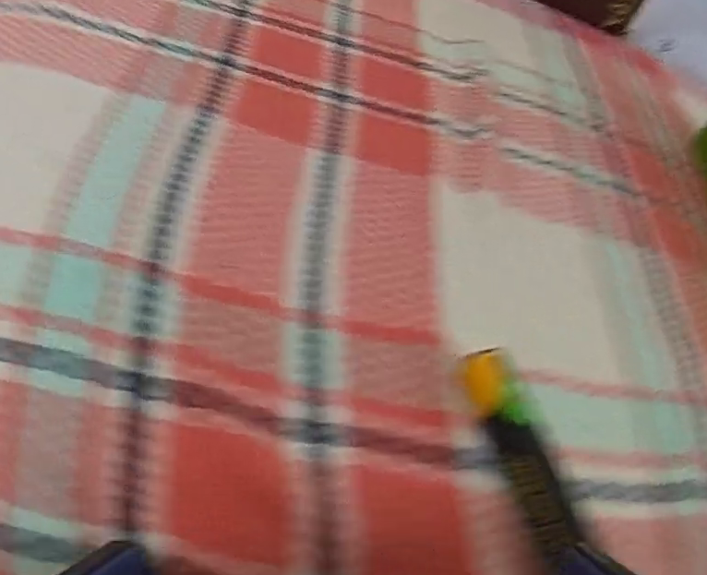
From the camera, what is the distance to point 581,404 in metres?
0.219

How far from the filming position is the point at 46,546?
0.136 m

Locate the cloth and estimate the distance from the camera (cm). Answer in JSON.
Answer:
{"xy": [91, 257], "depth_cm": 19.2}

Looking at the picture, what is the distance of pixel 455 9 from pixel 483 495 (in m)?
0.311

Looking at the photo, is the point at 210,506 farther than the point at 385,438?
No

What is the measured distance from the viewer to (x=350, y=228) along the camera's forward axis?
0.236 metres

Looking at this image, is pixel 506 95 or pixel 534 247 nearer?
pixel 534 247

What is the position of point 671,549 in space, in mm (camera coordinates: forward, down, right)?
(194, 81, 104)

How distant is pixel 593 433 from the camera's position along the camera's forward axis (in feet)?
0.700

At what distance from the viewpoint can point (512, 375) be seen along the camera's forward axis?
0.218 m

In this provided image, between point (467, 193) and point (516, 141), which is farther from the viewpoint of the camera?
point (516, 141)

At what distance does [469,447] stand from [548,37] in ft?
1.059

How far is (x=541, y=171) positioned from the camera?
0.301 meters

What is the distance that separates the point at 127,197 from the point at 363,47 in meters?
0.160

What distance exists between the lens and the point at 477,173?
28.2 centimetres

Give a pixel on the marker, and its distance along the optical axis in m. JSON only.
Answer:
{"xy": [520, 442], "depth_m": 0.191}

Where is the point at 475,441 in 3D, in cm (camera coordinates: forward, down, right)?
(19.7, 4.5, 3.6)

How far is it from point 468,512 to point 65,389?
112mm

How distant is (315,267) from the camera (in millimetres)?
220
